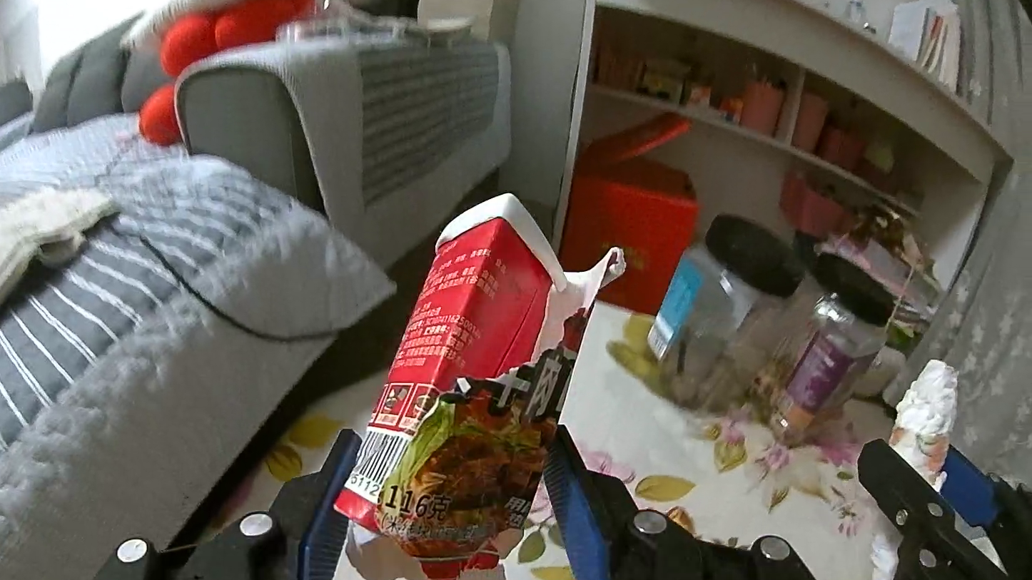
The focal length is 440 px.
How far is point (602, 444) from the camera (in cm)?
32.6
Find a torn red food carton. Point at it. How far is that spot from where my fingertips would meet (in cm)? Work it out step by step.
Where the fingertips would meet: pixel (453, 446), depth ~ 13.1 cm
Torn red food carton: pixel (464, 418), depth ~ 8.0 cm
Forward = object depth - fingertip depth = 8.0 - 13.1 = -5.1 cm
Right of the fingertips ~ 0.2 cm
Down from the fingertips ~ -1.9 cm
Total distance = sqrt(forward**2 + right**2 + down**2) = sqrt((-5.1)**2 + 0.2**2 + (-1.9)**2) = 5.4 cm
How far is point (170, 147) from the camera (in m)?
0.55
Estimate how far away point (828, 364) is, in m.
0.27
